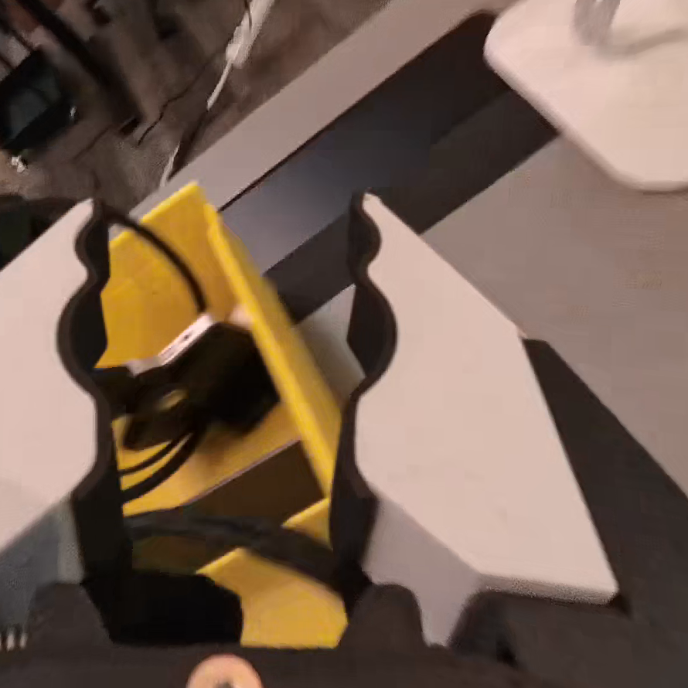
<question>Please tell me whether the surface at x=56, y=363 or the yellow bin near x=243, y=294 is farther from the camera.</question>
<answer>yellow bin near x=243, y=294</answer>
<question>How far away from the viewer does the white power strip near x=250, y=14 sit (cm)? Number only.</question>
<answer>140.5</answer>
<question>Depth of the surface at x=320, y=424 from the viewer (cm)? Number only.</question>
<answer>25.6</answer>
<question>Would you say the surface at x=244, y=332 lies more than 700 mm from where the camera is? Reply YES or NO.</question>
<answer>NO</answer>
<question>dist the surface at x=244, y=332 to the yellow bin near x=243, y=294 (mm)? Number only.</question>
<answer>55</answer>
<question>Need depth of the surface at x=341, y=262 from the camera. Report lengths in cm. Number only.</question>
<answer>38.2</answer>
